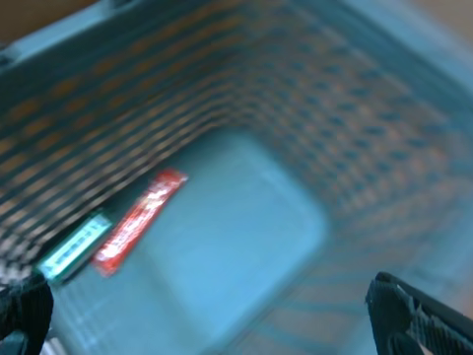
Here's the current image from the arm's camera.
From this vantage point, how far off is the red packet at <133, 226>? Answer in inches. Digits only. 16.6
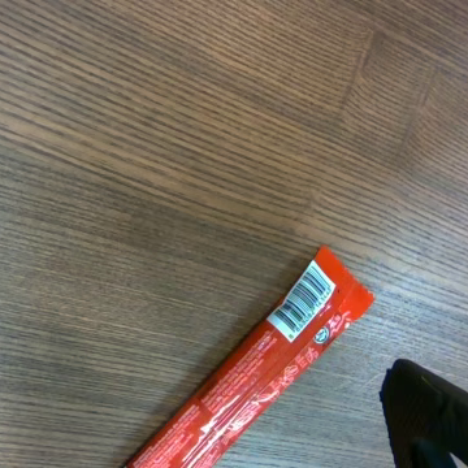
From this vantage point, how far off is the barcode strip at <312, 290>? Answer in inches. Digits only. 7.0
